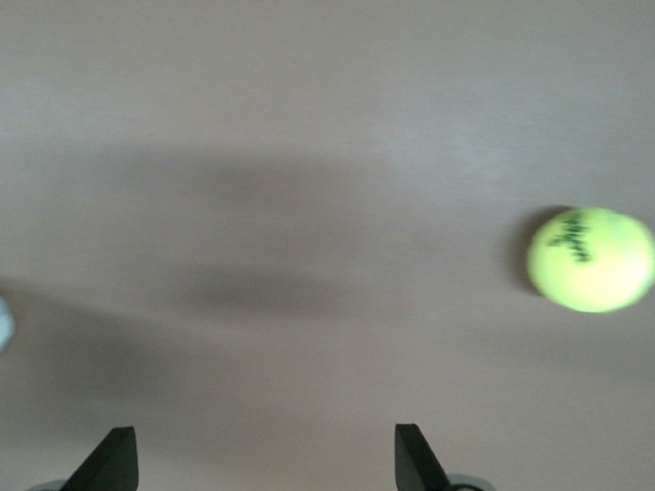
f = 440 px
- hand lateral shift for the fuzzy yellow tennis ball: 192 mm right
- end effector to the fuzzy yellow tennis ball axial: 106 mm
